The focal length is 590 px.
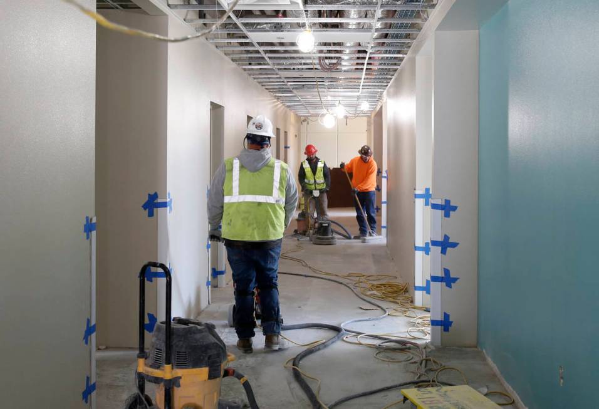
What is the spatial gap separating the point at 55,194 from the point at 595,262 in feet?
7.30

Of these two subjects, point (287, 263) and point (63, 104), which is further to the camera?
point (287, 263)

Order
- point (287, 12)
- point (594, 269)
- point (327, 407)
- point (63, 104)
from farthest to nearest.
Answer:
point (287, 12), point (327, 407), point (63, 104), point (594, 269)

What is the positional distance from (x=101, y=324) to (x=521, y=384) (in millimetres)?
2920

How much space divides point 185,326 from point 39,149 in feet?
3.20

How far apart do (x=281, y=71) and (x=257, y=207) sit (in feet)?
12.9

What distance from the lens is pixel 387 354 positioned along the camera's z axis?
13.5 ft

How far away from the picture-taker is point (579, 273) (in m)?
2.39

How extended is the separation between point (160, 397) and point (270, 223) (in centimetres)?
169

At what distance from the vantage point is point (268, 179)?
161 inches

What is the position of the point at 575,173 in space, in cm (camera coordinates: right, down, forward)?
(113, -13, 242)

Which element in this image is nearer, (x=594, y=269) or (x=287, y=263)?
(x=594, y=269)

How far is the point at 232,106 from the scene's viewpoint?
6.56m

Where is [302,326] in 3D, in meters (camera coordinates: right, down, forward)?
(0.03, 0.97, 4.72)

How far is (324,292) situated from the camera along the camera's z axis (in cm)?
612

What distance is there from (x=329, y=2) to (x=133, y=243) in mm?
2315

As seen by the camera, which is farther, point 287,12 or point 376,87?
point 376,87

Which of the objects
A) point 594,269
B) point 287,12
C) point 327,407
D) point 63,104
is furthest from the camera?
point 287,12

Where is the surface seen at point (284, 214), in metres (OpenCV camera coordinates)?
(-0.11, 0.07, 4.29)

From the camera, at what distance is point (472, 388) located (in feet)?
10.5

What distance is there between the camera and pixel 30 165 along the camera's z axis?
239 cm

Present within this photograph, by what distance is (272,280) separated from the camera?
4199mm

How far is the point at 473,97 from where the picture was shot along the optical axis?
420 cm
